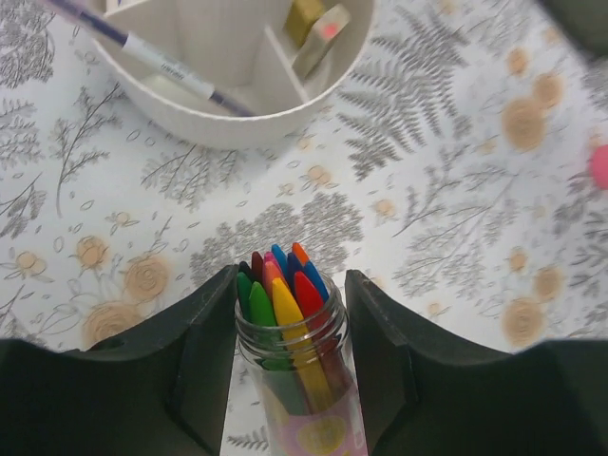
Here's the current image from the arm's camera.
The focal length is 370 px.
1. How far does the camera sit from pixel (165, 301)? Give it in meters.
0.255 meters, roughly.
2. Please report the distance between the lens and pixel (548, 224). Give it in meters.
It's roughly 0.328 meters from the lens.
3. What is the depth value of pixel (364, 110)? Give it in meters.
Maybe 0.290 meters.
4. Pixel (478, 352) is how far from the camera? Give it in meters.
Close to 0.068 meters.
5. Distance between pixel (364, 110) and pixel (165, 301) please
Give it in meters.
Close to 0.204 meters.
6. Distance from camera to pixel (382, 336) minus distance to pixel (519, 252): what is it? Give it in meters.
Around -0.234 meters, I think.
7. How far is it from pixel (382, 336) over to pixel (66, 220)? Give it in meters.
It comes to 0.233 meters.
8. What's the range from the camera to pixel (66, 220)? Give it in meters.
Its depth is about 0.241 meters.
